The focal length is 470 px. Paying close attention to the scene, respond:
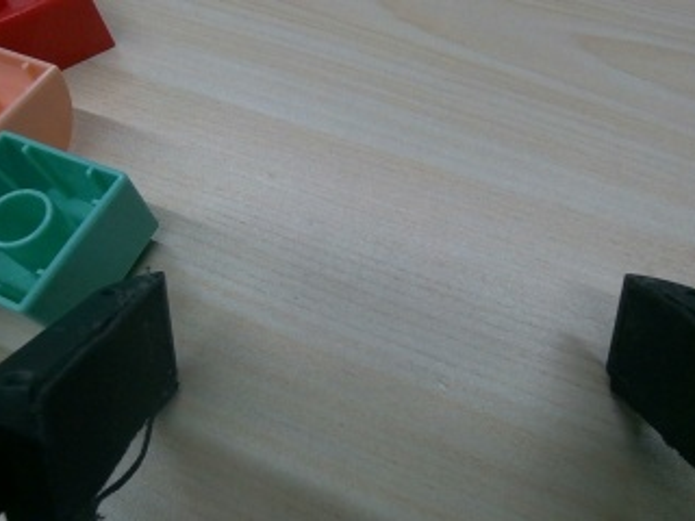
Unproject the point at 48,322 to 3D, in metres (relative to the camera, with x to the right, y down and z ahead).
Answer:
(-0.055, 0.011, 0.087)

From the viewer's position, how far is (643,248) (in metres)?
0.112

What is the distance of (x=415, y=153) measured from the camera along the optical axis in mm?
125

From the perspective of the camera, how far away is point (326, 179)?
12.2 centimetres

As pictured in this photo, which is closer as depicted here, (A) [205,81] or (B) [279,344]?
(B) [279,344]

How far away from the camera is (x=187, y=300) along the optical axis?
106 mm

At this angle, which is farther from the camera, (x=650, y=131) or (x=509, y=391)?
(x=650, y=131)

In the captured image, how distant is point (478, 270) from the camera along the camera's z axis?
0.109 m

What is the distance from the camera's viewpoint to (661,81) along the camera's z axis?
0.137 meters

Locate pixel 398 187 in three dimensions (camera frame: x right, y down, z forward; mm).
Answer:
(13, -19, 120)

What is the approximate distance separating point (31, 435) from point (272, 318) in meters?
0.055

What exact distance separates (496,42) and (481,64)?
11 millimetres

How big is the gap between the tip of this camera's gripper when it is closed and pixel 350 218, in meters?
0.019

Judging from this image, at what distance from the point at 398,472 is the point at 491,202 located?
0.067 m

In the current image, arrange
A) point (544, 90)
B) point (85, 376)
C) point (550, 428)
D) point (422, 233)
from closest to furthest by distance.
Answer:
1. point (85, 376)
2. point (550, 428)
3. point (422, 233)
4. point (544, 90)

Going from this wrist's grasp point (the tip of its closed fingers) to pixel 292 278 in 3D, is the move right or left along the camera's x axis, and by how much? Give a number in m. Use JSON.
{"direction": "left", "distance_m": 0.022}

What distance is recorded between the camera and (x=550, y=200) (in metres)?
0.118

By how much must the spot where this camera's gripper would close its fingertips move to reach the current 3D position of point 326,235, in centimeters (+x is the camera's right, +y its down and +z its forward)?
(-1.4, -1.2, 0.1)

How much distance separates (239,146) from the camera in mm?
127

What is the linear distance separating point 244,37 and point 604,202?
11.5cm

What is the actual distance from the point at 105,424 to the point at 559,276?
9.5cm

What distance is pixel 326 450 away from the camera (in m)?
0.092

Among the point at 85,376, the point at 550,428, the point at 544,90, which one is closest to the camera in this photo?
the point at 85,376

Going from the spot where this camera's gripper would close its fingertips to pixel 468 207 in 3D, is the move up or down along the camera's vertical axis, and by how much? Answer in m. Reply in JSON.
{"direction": "up", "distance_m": 0.020}

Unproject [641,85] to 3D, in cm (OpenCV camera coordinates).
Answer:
(8.6, -5.1, 13.7)

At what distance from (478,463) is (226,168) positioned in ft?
0.299

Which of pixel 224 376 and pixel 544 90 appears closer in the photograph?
pixel 224 376
